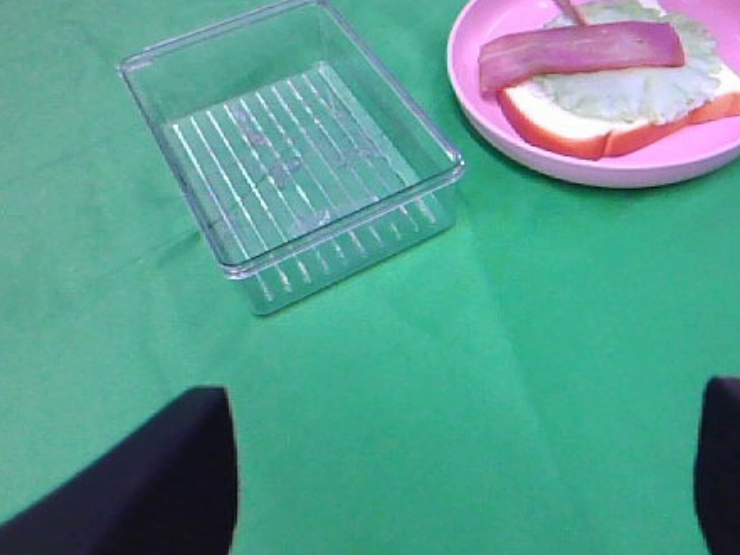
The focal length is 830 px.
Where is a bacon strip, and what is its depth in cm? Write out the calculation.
Location: (624, 44)
Opposite edges: (479, 67), (678, 37)
Span in the image = sqrt((678 - 479)^2 + (67 - 37)^2) = 201 px
Physical span ≈ 12.4 cm
Depth = focal length * physical span / span in the image = 830 * 12.4 / 201 = 51.2 cm
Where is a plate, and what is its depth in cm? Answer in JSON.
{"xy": [508, 5], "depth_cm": 56.6}
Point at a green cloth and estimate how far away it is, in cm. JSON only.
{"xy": [468, 422], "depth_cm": 38.7}
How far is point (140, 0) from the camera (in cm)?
62.2
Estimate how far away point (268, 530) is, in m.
0.359
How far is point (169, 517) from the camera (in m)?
0.095
